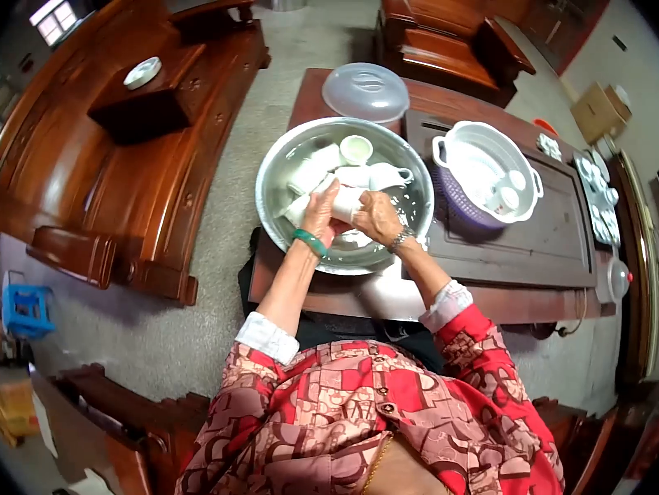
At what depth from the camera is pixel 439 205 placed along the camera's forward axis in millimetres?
575

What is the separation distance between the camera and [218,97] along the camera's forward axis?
0.992 m

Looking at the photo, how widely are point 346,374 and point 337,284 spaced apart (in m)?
0.390

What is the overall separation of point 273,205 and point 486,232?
1.602 ft

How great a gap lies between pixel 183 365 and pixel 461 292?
1148mm

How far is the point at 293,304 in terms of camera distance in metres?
0.363

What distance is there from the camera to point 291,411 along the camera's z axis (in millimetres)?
197

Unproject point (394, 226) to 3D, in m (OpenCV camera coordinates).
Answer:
(0.097, -0.032, 0.371)

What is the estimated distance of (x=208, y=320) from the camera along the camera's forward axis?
99.5 centimetres

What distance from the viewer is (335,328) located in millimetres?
1048

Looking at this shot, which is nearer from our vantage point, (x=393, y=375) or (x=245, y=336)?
(x=393, y=375)

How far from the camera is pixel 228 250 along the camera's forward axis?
106.6 centimetres

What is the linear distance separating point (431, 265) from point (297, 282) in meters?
0.197

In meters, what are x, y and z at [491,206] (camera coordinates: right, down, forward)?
(0.399, -0.101, 0.530)

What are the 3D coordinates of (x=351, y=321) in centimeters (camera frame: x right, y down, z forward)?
(9.4, 31.3, 104.3)

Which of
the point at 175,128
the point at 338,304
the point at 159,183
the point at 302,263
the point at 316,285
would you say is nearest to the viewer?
the point at 302,263

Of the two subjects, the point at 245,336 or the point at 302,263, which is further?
the point at 302,263

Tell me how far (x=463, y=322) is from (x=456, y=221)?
1.048 feet

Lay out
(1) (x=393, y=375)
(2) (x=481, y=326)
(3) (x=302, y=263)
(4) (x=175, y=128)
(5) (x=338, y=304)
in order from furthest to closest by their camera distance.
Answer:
(4) (x=175, y=128) > (5) (x=338, y=304) > (3) (x=302, y=263) > (2) (x=481, y=326) > (1) (x=393, y=375)

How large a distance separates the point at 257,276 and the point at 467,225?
1.615ft

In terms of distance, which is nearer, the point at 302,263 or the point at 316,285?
the point at 302,263

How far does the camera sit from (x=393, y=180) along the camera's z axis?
20.26 inches

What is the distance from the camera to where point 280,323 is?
34.5 cm
